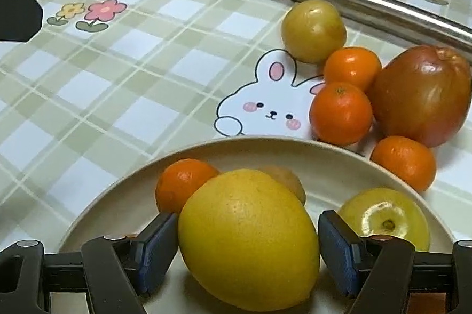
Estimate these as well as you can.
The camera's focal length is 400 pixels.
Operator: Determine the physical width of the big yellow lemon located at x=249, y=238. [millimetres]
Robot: Approximately 45 mm.
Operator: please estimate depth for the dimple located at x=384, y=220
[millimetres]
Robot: Estimated at 162 mm.
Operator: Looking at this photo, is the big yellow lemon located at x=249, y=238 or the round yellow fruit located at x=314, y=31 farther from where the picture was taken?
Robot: The round yellow fruit, by depth.
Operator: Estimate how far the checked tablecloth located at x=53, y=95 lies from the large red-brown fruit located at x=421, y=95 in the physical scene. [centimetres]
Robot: I'd say 26.5 cm.
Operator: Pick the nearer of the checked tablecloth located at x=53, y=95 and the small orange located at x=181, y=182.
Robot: The small orange, it seems.
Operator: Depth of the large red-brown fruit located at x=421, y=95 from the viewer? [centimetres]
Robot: Roughly 21.4 cm from the viewpoint.
